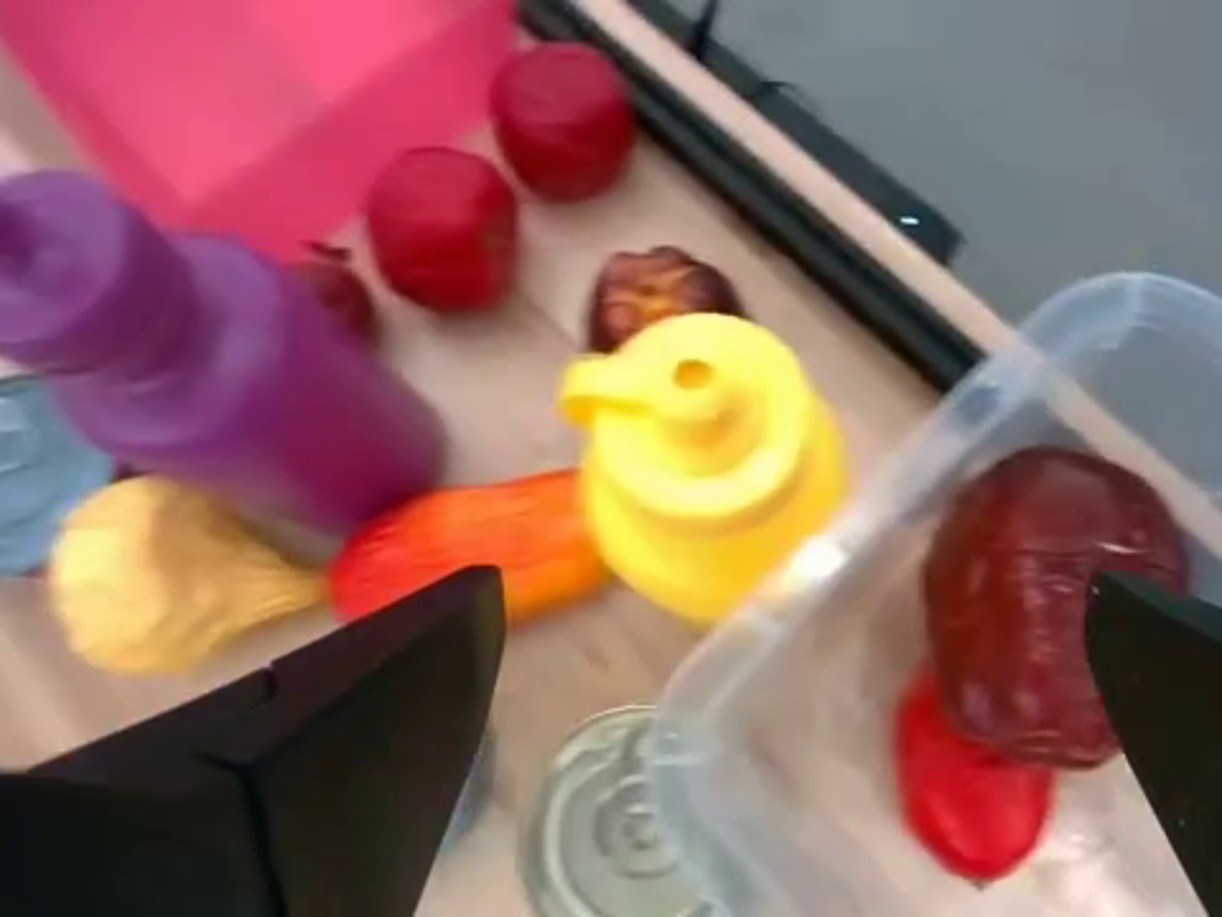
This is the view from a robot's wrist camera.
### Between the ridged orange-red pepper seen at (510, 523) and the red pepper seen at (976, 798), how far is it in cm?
Roughly 18.7 cm.

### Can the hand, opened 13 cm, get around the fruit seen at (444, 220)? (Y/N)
Y

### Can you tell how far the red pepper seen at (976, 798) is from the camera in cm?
Approximately 26.8 cm.

